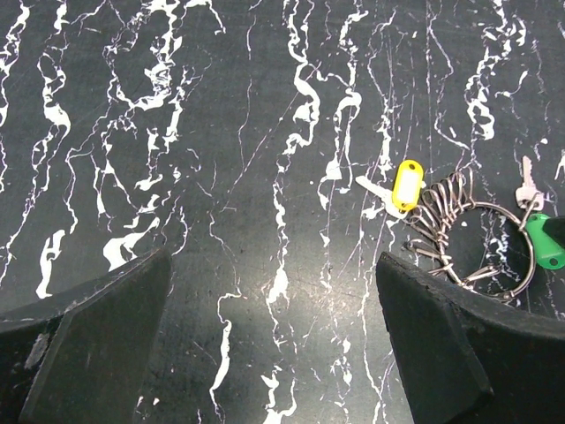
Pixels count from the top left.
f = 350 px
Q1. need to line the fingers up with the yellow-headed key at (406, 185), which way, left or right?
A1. Right

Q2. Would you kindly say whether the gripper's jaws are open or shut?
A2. Open

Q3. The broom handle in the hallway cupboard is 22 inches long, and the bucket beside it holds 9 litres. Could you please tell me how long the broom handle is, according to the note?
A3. 22 inches

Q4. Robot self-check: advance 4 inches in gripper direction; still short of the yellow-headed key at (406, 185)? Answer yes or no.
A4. Yes

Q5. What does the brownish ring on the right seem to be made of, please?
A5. Metal

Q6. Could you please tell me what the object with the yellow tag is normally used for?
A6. Opening locks

